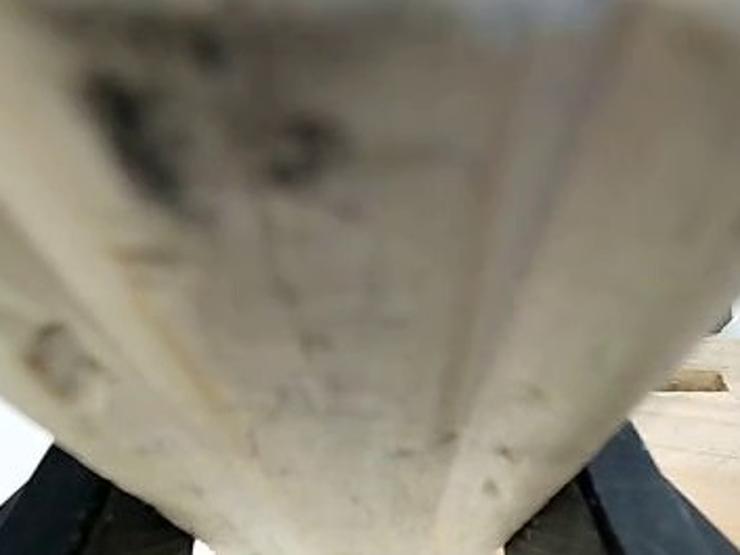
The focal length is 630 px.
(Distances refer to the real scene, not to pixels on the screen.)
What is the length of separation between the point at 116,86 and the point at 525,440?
45 mm

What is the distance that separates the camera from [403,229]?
4.3 centimetres

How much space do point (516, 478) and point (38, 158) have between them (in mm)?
51

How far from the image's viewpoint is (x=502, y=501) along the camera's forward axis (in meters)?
0.067

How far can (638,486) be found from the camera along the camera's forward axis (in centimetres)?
6.2

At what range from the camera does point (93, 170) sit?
40 millimetres

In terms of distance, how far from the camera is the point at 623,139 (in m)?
0.040

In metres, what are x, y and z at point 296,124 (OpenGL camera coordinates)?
(-0.004, 0.009, -0.038)

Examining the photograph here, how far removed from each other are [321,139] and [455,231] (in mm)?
11

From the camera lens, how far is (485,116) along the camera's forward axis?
0.128 feet

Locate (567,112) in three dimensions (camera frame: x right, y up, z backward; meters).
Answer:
(0.012, 0.010, -0.039)

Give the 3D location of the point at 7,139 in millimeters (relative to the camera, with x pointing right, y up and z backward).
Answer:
(-22, 8, -39)

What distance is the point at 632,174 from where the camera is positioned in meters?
0.042

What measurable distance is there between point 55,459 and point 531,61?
6.0cm

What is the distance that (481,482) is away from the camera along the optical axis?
6.4 centimetres

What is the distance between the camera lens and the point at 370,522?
6.9 centimetres

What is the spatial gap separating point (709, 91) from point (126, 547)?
0.213 feet
